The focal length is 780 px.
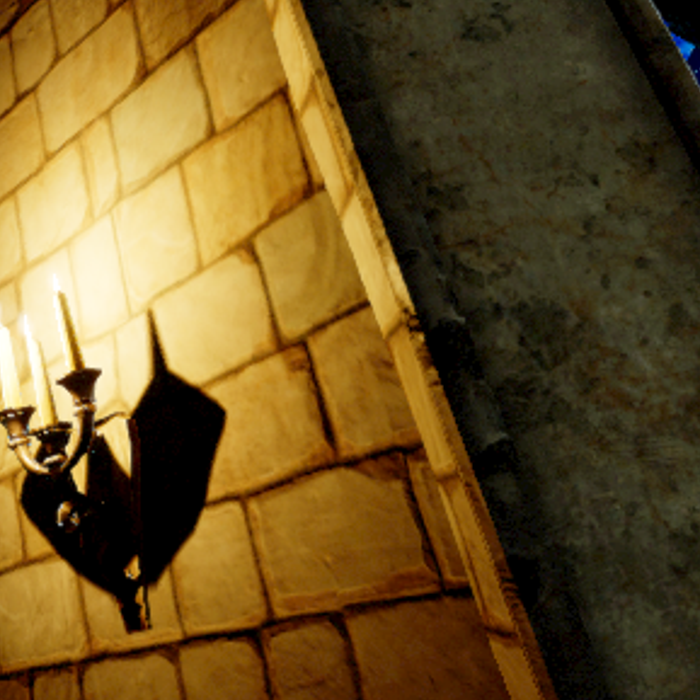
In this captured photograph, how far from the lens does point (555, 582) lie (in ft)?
4.46

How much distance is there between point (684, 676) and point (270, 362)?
1.11m

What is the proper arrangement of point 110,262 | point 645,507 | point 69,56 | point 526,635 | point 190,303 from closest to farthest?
point 526,635
point 645,507
point 190,303
point 110,262
point 69,56

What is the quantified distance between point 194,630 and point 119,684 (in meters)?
0.36

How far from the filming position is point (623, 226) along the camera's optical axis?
5.46 feet

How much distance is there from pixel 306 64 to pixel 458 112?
44cm

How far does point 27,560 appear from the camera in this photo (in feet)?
8.31

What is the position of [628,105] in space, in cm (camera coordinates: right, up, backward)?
(59, 54, -177)

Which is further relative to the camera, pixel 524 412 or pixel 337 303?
pixel 337 303

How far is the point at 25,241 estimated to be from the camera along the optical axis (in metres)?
2.70

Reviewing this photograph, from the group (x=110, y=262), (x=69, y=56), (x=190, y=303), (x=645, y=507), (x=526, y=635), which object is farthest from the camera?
(x=69, y=56)

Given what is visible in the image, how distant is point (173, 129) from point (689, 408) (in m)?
1.59

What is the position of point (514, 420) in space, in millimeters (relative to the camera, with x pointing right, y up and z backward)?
(294, -128, -1483)

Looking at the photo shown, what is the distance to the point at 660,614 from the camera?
141 centimetres

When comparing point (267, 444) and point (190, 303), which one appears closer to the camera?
point (267, 444)

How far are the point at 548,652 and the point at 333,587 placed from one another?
2.12ft

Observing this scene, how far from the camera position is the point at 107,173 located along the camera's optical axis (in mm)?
2453

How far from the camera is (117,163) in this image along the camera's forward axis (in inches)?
95.6

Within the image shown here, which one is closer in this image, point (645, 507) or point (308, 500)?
point (645, 507)

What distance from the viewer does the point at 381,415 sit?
6.02 ft

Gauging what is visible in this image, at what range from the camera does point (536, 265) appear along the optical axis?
1602 mm

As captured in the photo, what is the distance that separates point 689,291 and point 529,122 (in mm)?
477

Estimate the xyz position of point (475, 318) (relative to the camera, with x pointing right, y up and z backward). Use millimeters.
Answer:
(234, 63, -1541)
